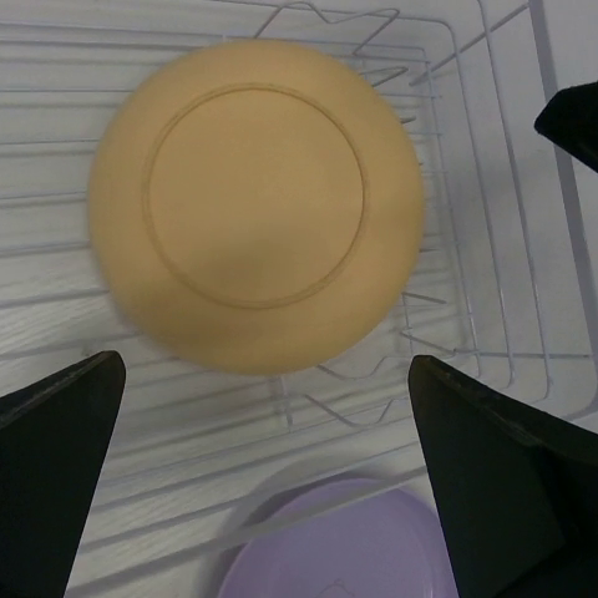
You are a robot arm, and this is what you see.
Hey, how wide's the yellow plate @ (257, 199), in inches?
Approximately 7.1 in.
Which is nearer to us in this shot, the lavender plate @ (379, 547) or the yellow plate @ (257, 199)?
The yellow plate.
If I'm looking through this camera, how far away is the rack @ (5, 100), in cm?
Approximately 29.0 cm.
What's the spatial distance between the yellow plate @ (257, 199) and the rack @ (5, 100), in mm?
Approximately 173 mm.
